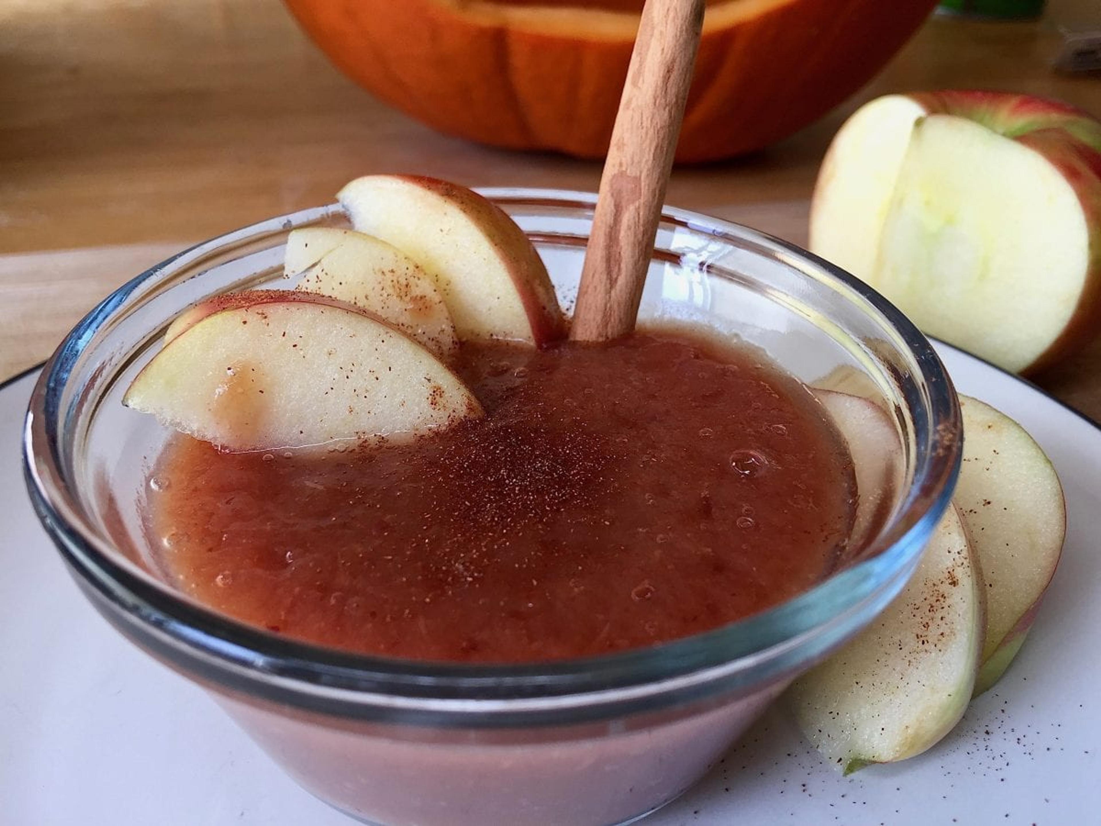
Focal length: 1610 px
I'd like the real length of the applesauce, please.
4.0 inches

longest dimension the clear glass bowl rim
4.2 inches

What's the distance from my viewpoint to the clear glass bowl rim?
7.5 inches

The applesauce — depth?
9.3 inches

